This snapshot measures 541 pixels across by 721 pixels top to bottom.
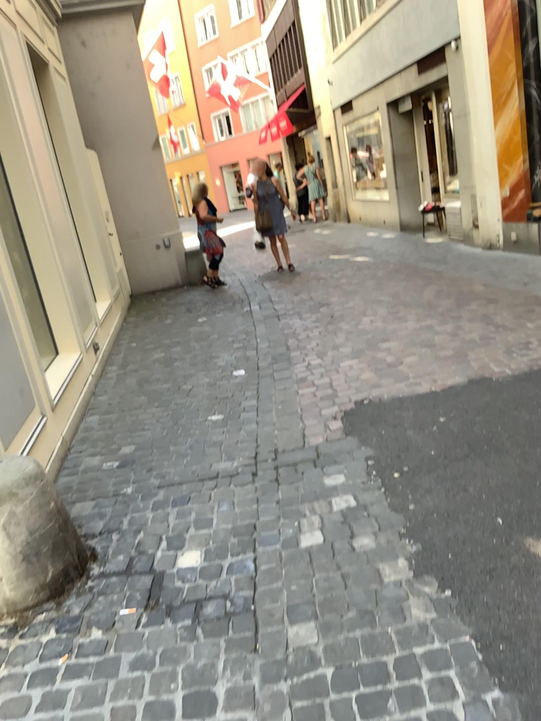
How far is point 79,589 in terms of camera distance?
2254mm

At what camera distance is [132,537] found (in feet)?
8.34

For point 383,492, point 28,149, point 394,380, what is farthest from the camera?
point 28,149

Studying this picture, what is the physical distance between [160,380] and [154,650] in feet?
9.54

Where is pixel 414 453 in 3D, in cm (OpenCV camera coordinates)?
(66, 44, 282)

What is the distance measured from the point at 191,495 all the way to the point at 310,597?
949 mm

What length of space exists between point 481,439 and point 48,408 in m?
2.21

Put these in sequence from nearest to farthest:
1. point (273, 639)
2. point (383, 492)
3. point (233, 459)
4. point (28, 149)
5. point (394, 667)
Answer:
point (394, 667), point (273, 639), point (383, 492), point (233, 459), point (28, 149)

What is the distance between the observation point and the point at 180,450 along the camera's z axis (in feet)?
10.9

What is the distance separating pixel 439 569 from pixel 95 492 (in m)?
1.73

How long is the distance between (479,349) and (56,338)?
2.88 metres

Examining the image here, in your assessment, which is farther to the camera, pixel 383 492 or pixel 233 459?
pixel 233 459

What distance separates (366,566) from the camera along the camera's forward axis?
211 cm

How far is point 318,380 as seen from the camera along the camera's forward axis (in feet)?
13.3

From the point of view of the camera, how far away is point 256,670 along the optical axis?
176 centimetres

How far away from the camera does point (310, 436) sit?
325 cm

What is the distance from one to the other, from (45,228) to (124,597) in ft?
10.2

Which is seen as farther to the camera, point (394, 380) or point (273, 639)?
point (394, 380)

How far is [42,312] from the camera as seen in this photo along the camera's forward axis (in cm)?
405

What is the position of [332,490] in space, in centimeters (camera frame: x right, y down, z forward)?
(27, 58, 266)

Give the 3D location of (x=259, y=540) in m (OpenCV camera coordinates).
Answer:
(-0.05, 0.72, 2.38)

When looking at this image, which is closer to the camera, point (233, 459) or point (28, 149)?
point (233, 459)

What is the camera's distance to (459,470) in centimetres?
258
